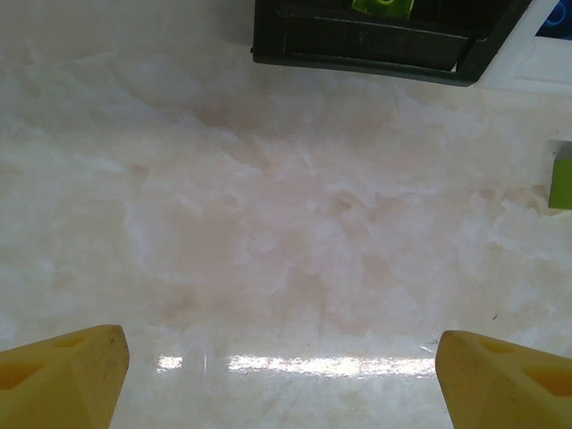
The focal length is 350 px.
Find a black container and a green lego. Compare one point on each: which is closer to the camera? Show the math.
Black container: at (357, 40), depth: about 16.9 cm
Green lego: at (561, 178), depth: about 22.1 cm
Comparison: 16.9 < 22.1
Closer to the camera: black container
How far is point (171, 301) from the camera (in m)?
0.211
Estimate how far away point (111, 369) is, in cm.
8.7
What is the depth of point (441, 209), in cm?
22.3
